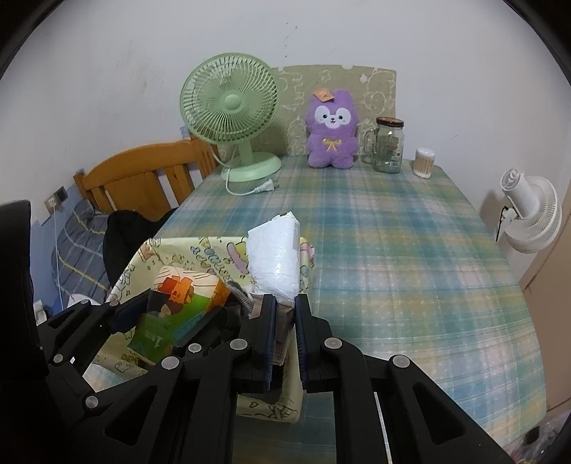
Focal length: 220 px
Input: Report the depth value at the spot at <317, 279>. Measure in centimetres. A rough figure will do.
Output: 29cm.
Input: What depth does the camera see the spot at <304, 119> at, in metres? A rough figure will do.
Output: 0.55m.
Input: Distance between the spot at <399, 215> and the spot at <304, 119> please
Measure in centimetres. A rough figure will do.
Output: 39cm.
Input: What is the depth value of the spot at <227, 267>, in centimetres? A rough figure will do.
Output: 23cm.
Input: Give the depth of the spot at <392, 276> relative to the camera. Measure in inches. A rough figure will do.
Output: 11in.
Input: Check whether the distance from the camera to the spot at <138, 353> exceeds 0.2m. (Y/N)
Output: N.
